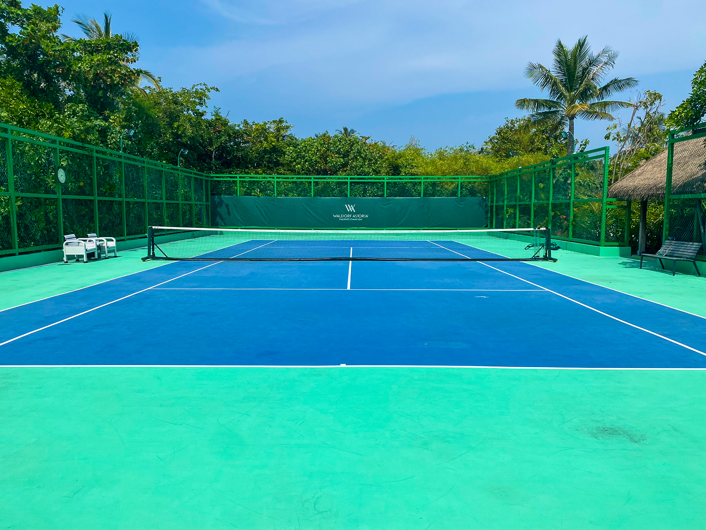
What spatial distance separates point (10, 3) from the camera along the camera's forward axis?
82.6 ft

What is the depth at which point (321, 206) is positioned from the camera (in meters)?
32.2

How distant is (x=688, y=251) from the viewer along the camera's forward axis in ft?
43.8

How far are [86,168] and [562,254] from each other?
1605cm

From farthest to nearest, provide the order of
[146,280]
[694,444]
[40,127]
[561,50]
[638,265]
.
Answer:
[561,50]
[40,127]
[638,265]
[146,280]
[694,444]

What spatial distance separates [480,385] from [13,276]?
11.7 meters

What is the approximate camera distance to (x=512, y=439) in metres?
3.95

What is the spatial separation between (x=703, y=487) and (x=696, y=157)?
1412 cm

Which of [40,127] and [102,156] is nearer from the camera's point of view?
[102,156]

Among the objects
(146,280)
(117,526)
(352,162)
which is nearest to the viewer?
(117,526)

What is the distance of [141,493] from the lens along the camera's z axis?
127 inches

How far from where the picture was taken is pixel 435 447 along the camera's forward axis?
12.6ft

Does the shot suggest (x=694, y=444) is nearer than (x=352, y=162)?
Yes

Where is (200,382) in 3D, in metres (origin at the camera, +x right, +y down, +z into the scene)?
(-1.44, 1.11, 5.20)

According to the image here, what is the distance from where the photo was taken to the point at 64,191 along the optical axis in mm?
16297

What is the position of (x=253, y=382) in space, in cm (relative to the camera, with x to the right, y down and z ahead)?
(-95, 111, 522)

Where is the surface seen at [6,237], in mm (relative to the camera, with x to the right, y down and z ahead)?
(-8751, -701, 13922)

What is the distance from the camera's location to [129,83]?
2864cm

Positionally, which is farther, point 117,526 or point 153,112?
point 153,112

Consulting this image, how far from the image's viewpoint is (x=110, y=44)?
26.7 meters

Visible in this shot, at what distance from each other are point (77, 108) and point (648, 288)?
83.0ft

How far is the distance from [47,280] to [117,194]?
806cm

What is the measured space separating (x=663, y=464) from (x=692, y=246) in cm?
1167
